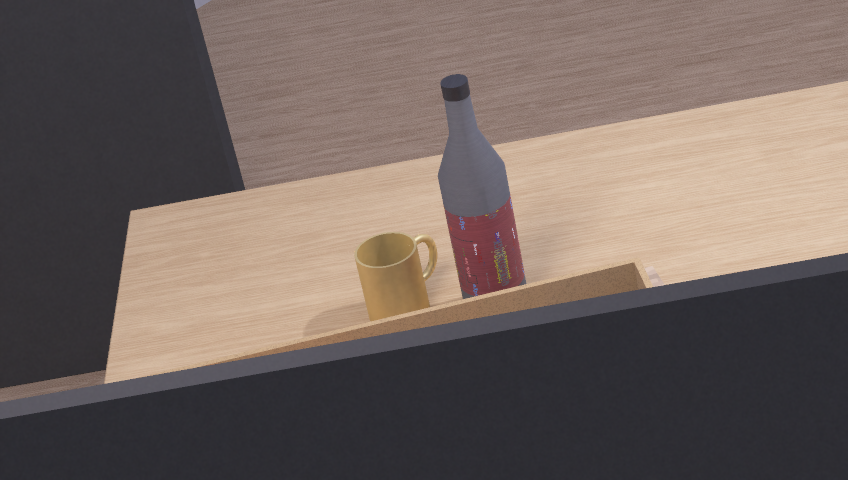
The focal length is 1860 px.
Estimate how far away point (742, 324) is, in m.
1.275
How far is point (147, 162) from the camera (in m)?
3.165
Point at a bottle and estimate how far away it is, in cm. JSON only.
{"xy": [477, 201], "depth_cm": 205.0}
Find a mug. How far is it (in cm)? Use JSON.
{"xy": [394, 273], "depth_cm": 212.9}
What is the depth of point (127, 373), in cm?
219.6
